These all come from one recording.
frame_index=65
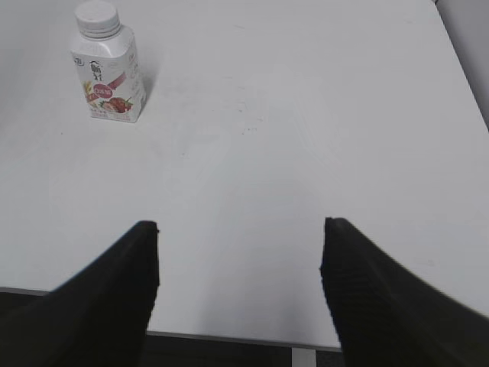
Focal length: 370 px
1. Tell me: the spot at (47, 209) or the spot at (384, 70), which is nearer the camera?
spot at (47, 209)
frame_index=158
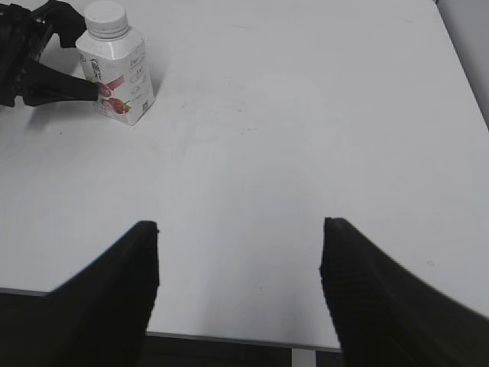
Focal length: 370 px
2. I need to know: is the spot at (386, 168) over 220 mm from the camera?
yep
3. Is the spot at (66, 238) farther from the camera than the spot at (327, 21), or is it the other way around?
spot at (327, 21)
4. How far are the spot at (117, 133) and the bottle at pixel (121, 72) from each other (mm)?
82
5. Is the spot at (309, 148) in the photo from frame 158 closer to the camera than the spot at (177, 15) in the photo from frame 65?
yep
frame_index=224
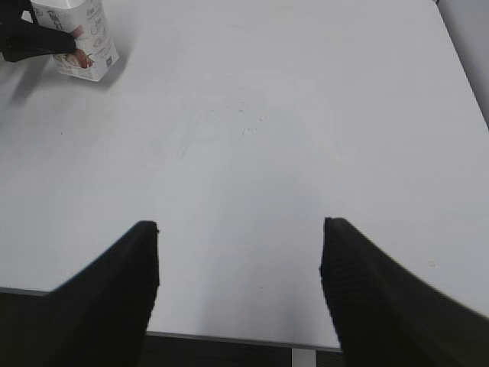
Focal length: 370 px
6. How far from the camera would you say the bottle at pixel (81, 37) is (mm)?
406
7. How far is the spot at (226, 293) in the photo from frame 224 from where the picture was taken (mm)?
345
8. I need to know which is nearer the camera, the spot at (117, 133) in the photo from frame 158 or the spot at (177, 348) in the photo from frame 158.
spot at (177, 348) in the photo from frame 158
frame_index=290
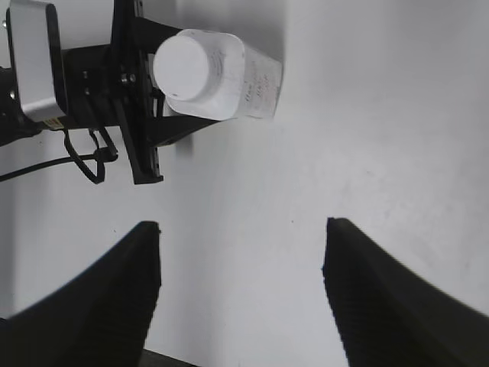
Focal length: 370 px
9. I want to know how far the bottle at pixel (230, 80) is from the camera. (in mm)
243
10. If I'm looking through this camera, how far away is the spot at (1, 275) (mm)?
530
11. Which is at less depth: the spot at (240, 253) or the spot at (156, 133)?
spot at (156, 133)
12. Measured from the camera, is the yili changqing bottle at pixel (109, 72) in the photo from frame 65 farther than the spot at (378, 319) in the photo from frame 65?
yep
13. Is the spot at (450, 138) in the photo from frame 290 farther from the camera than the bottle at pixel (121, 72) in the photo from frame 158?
nope
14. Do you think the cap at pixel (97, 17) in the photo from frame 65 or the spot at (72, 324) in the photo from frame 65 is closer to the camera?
spot at (72, 324) in the photo from frame 65
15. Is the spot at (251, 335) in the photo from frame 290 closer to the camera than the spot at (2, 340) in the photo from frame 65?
nope
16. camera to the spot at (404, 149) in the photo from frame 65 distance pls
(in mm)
464
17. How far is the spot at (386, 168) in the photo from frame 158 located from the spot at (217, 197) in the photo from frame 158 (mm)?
203
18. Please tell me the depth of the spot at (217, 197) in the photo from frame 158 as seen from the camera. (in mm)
405
